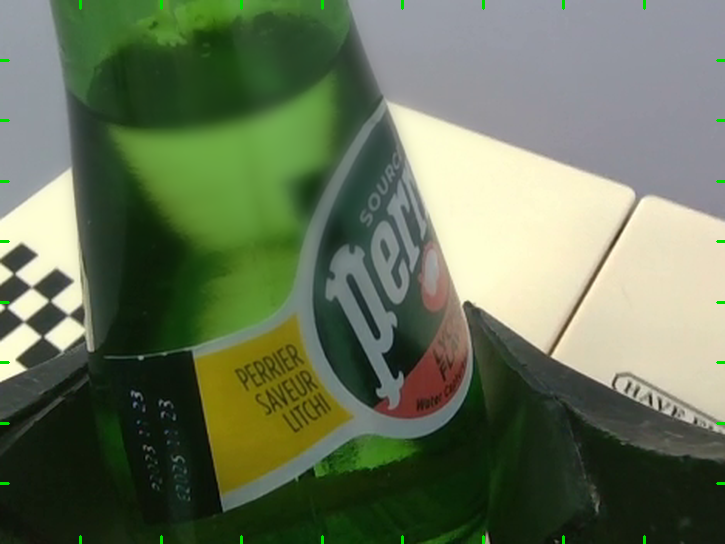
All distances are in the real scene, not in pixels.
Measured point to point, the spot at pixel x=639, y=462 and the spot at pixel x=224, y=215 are 5cm apart.
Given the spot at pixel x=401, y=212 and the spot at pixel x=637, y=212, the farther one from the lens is the spot at pixel x=637, y=212.
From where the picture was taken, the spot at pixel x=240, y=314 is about 8cm away.
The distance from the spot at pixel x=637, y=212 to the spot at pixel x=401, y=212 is 19cm.
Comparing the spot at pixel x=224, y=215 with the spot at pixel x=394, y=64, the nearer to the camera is the spot at pixel x=224, y=215.
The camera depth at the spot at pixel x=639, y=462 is 6cm.
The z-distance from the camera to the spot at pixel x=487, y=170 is 27cm.
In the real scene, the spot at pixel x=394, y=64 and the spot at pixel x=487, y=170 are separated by 14cm, point to point.
